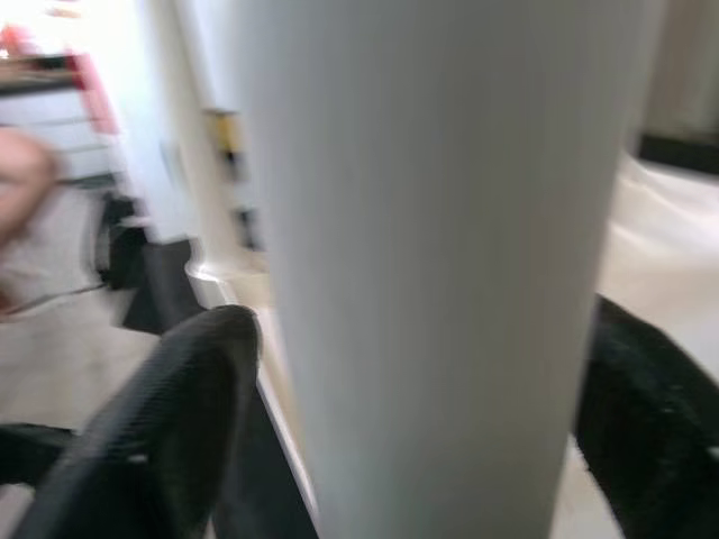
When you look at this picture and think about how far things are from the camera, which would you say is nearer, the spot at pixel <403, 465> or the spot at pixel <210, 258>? the spot at pixel <403, 465>
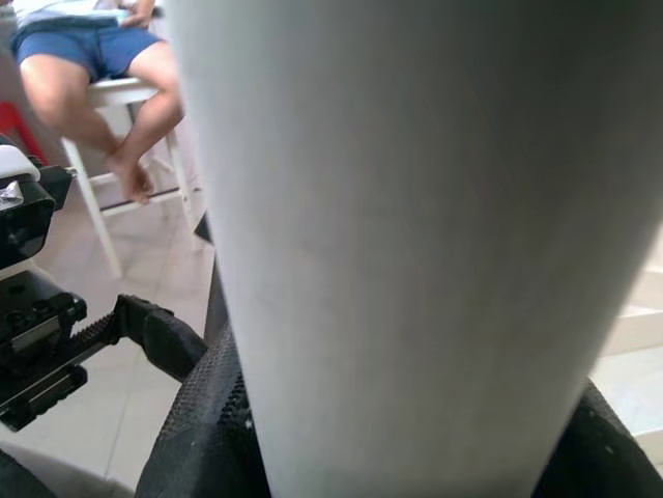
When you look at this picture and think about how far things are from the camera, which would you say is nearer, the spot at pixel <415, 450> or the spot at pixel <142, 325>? the spot at pixel <415, 450>
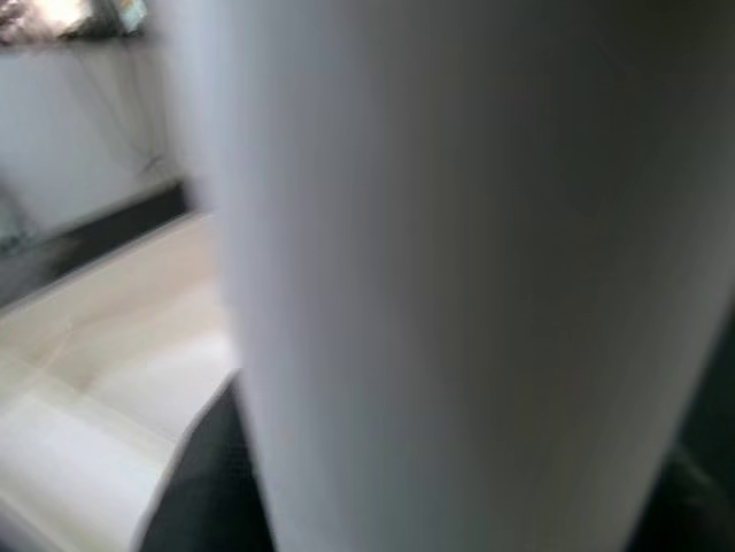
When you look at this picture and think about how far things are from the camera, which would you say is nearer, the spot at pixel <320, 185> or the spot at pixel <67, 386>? the spot at pixel <320, 185>
